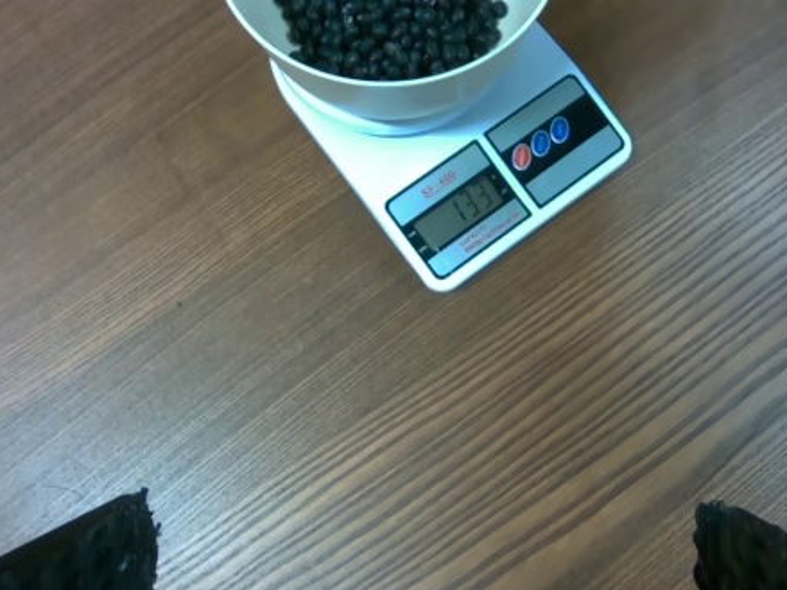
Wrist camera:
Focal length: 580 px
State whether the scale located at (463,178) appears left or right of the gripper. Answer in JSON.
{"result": "right"}
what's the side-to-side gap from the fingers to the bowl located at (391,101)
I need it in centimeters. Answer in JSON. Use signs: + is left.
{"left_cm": 2.3}
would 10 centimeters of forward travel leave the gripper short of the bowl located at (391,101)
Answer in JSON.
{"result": true}
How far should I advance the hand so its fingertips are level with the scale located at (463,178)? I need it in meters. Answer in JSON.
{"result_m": 0.267}
